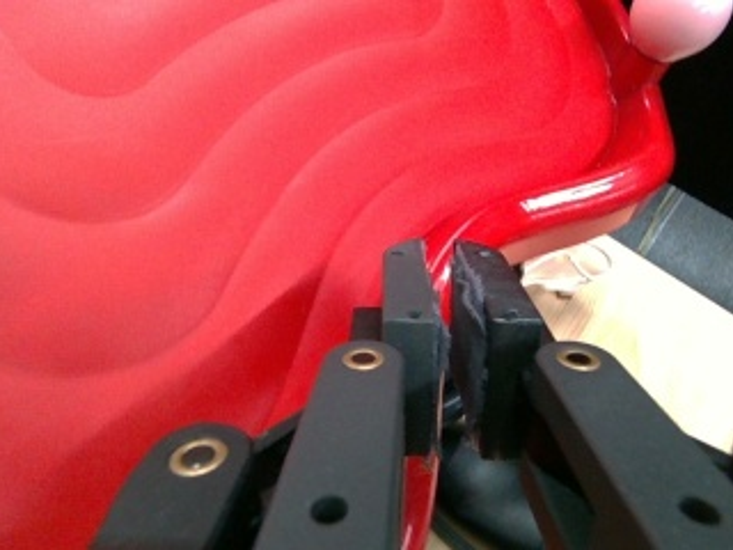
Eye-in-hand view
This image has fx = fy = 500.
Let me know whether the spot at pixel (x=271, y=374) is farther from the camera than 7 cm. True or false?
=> True
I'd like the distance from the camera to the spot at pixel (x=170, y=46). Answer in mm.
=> The depth is 112 mm.
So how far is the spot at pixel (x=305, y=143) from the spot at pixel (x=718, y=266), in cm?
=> That's roughly 165.1 cm.
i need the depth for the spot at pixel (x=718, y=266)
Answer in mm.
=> I'd estimate 1402 mm.
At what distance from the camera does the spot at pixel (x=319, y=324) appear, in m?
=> Its depth is about 0.121 m.
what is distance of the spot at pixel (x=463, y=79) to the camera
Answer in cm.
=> About 15.7 cm.
